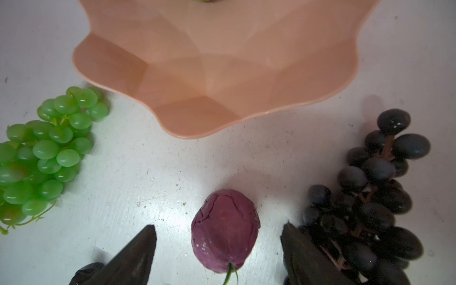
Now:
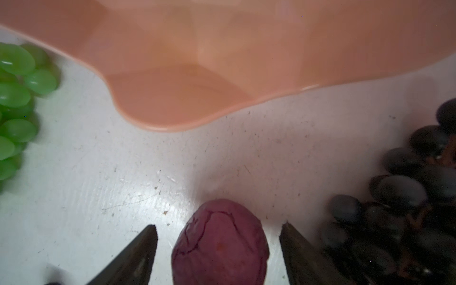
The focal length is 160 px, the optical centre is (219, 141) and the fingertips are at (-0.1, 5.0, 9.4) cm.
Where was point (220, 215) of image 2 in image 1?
[224, 196]
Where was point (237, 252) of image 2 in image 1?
[236, 219]
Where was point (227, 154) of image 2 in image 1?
[230, 158]
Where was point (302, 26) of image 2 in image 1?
[275, 69]
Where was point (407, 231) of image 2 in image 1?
[358, 205]
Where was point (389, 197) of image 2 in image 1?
[343, 181]
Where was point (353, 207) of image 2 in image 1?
[323, 192]
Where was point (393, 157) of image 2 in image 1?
[351, 154]
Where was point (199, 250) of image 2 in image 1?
[210, 218]
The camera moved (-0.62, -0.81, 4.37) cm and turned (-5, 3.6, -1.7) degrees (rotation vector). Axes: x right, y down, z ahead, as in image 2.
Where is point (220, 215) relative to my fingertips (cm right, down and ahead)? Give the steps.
Match in image 1: (224, 196)
Lens distortion: small
With the camera's turn undone = (224, 196) rotated by (5, -3.6, 1.7) degrees = (213, 181)
Disparity in y = 181 - 215 = -34 px
Pixels from centre = 181 - 141 = 40 px
Depth = (focal length · move down - pixels from centre · move ahead) / disparity = (160 · (-0.81) - 40 · 4.37) / (-34) = (-129.6 - 174.8) / (-34) = -304.4 / (-34) = 9.0 cm
Right of the camera ≈ 0.1 cm
Down from the camera ≈ 3.8 cm
Offset = (right, down, depth) - fingertips = (0.1, 3.8, 9.0) - (-0.1, 5.0, 9.4) = (0.2, -1.2, -0.4) cm
Would the fingertips close on that exact spot? maybe
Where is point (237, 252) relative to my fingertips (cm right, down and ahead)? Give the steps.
Match in image 1: (236, 219)
Lens distortion: small
With the camera's turn undone = (236, 219) rotated by (5, -3.6, 1.7) degrees = (223, 202)
Disparity in y = 202 - 252 = -50 px
Pixels from centre = 202 - 141 = 61 px
Depth = (focal length · move down - pixels from centre · move ahead) / disparity = (160 · (-0.81) - 61 · 4.37) / (-50) = (-129.6 - 266.57) / (-50) = -396.17 / (-50) = 7.9 cm
Right of the camera ≈ 0.9 cm
Down from the camera ≈ 5.1 cm
Offset = (right, down, depth) - fingertips = (0.9, 5.1, 7.9) - (-0.1, 5.0, 9.4) = (1.0, 0.1, -1.5) cm
Would the fingertips close on that exact spot? yes
